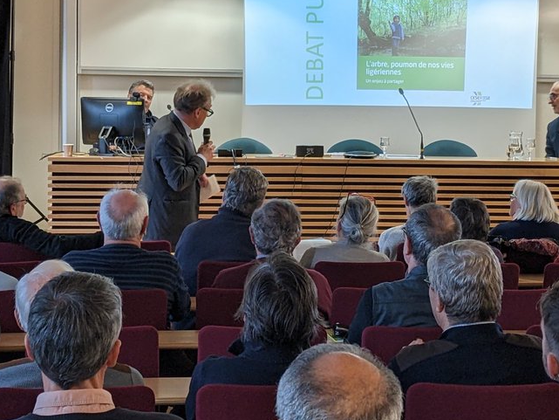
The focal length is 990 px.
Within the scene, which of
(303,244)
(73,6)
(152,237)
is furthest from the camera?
(73,6)

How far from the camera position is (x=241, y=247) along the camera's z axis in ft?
16.0

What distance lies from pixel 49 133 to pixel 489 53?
14.8 ft

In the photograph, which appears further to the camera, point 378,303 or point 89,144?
point 89,144

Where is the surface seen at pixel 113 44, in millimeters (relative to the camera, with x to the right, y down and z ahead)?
(-1630, -1629, 9641)

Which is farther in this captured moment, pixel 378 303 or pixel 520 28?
pixel 520 28

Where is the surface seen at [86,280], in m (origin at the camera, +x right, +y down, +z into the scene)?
(-0.45, 0.17, 2.32)

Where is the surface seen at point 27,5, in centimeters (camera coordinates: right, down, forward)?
(-249, -202, 968)

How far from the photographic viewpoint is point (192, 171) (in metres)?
5.93

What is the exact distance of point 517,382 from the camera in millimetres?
2823

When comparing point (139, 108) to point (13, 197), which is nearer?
point (13, 197)

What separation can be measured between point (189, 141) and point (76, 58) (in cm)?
399

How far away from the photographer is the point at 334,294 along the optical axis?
4056 mm

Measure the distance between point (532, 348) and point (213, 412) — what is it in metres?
0.96

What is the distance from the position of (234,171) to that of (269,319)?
2300 millimetres

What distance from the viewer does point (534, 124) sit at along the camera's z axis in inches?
408

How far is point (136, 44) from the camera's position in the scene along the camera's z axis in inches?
381

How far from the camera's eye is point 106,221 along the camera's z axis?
13.7 ft

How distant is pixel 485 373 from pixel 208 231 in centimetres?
232

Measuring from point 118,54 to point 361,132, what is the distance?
8.50 feet

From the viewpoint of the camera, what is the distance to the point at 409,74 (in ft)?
32.6

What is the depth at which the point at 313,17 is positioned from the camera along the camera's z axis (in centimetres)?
967

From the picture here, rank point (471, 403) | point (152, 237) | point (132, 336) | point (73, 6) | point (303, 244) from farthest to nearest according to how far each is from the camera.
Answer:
point (73, 6), point (303, 244), point (152, 237), point (132, 336), point (471, 403)
